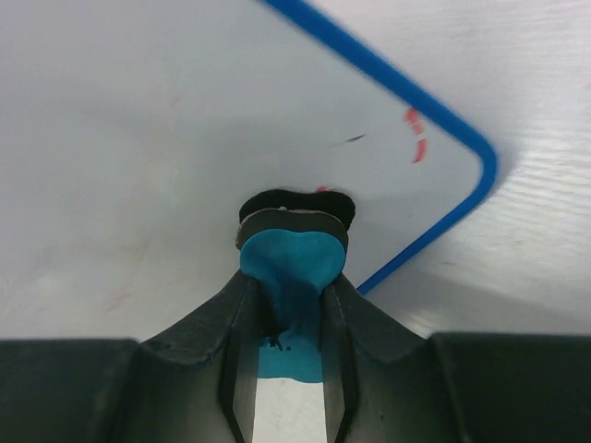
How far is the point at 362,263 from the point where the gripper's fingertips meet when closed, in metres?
0.028

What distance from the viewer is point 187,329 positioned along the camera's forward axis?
84 mm

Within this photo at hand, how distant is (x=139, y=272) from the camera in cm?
15.7

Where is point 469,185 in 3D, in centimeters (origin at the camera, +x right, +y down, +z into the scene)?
(6.1, -1.2, 13.9)

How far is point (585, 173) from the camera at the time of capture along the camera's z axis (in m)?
0.124

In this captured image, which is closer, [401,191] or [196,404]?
[196,404]

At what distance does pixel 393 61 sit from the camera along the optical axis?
0.548 ft

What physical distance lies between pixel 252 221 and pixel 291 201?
0.017 metres

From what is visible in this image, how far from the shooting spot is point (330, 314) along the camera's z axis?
0.341ft

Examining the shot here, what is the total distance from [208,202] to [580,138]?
4.79 inches

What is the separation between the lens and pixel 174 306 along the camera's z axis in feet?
0.555

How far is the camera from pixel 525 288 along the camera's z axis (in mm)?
136

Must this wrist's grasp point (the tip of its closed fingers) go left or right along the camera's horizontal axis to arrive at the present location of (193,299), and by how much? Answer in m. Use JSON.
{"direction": "left", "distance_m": 0.040}

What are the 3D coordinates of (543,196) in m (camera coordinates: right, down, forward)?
(0.083, -0.008, 0.132)

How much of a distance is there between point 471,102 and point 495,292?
7.0 centimetres

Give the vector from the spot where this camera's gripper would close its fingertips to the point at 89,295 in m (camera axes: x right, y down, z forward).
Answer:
(-0.082, 0.012, 0.014)

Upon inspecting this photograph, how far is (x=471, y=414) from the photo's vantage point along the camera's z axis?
3.1 cm

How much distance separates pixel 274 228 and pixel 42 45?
77 mm

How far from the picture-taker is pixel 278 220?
0.120 m

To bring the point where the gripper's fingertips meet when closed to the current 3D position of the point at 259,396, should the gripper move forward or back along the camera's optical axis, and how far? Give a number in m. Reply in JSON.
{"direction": "forward", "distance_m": 0.077}

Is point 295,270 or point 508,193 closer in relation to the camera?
point 295,270

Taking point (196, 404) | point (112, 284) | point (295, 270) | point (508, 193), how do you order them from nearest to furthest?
point (196, 404) < point (295, 270) < point (508, 193) < point (112, 284)

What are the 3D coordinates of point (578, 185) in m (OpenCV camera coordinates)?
(0.090, -0.012, 0.125)

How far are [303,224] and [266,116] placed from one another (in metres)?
0.033

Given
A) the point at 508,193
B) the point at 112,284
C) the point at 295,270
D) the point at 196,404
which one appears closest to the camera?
the point at 196,404

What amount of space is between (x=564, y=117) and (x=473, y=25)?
0.048m
